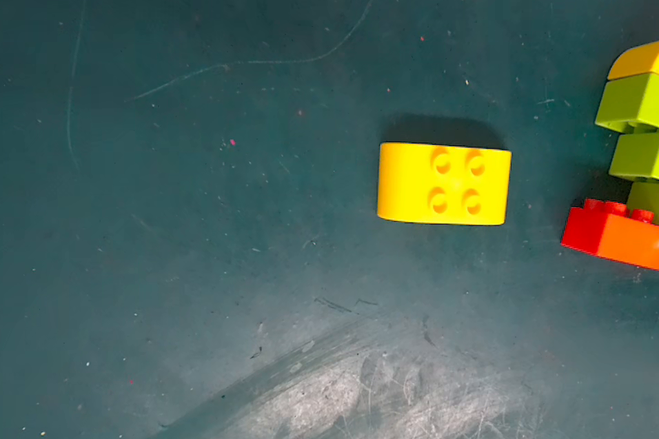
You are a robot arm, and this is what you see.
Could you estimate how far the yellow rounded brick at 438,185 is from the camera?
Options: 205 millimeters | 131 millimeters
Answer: 205 millimeters
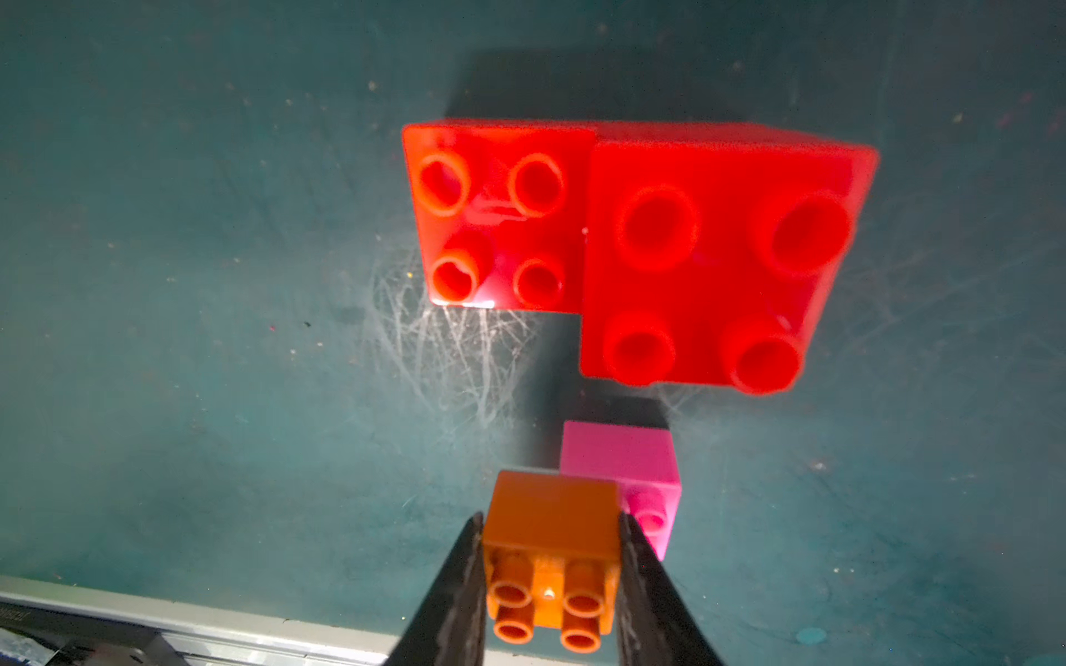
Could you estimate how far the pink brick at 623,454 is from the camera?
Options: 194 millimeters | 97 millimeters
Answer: 97 millimeters
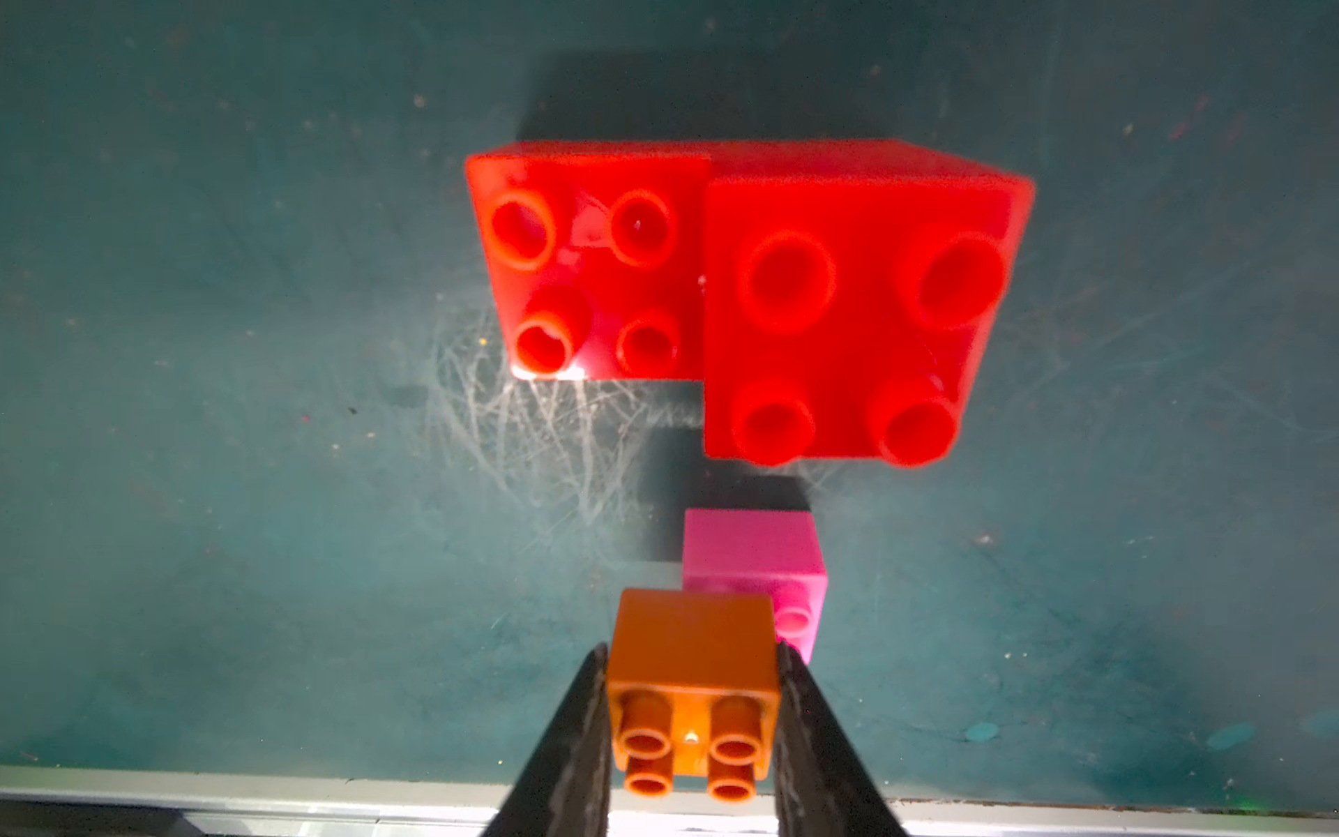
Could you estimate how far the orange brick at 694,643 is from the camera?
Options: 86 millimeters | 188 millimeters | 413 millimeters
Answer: 86 millimeters
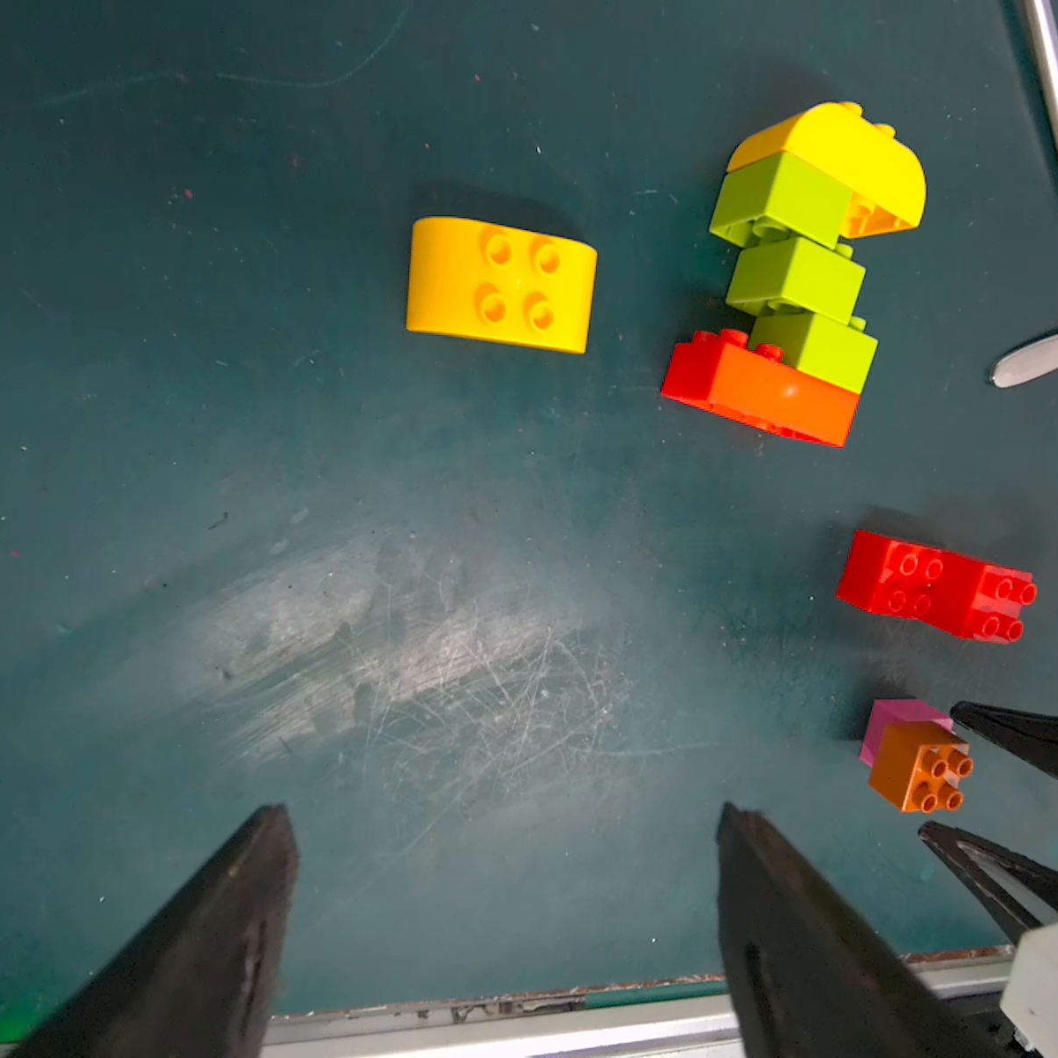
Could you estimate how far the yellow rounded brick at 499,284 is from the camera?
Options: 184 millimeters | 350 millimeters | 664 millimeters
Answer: 184 millimeters
